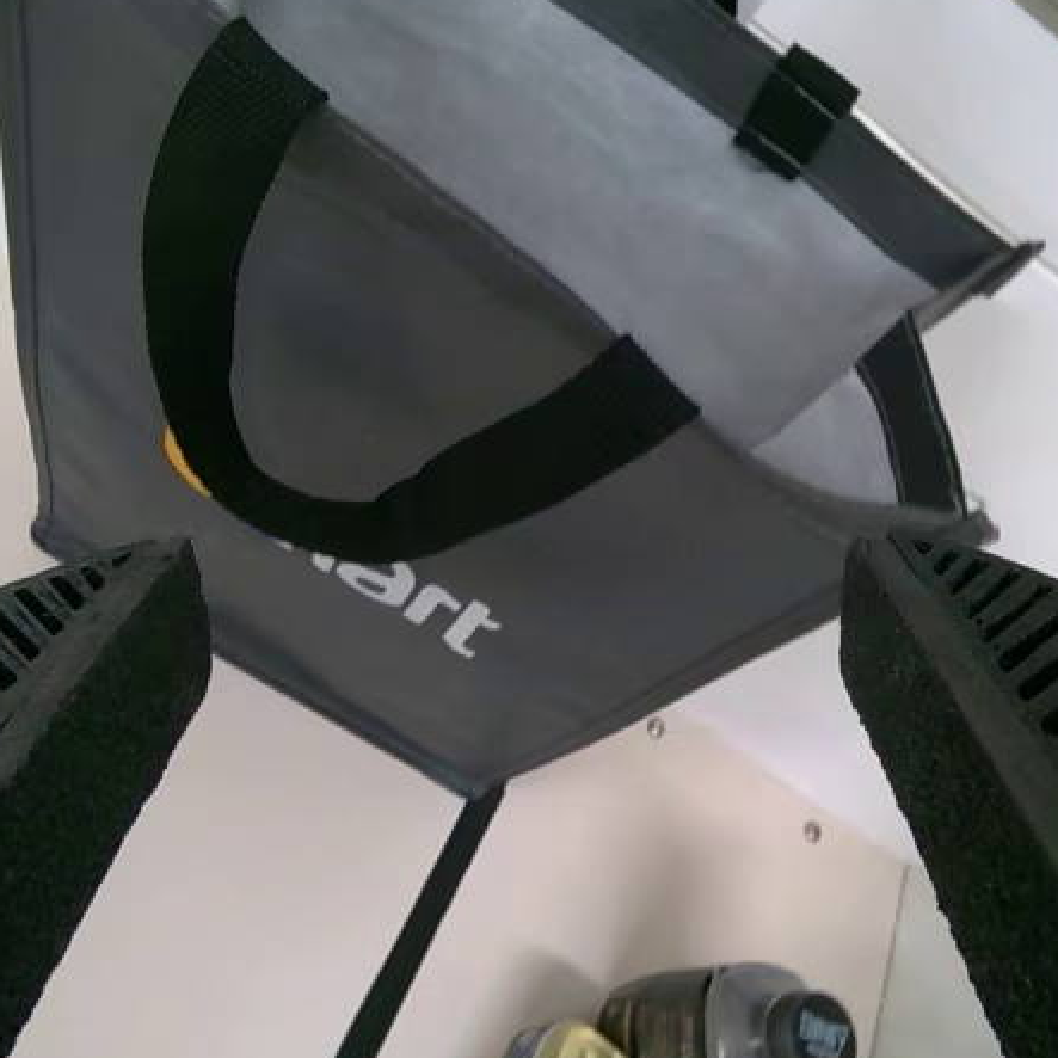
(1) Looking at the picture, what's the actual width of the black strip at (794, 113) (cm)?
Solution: 3.6 centimetres
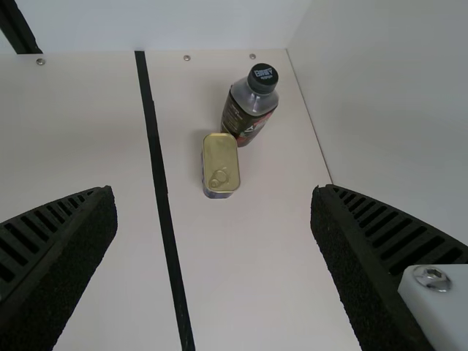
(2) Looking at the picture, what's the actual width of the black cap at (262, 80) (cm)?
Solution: 3.7 centimetres
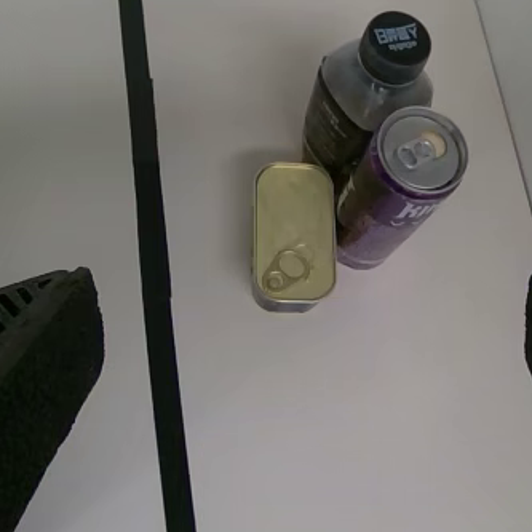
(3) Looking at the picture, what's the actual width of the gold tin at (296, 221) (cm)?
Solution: 5.6 centimetres
